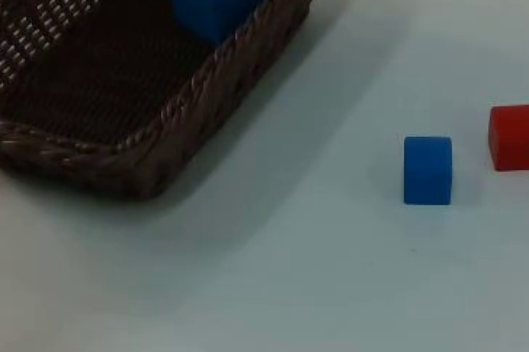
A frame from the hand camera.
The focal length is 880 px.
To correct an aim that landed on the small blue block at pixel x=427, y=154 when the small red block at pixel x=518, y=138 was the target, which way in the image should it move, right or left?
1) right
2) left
1
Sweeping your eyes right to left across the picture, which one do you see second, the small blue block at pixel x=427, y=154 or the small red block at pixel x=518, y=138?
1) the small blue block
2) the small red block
1
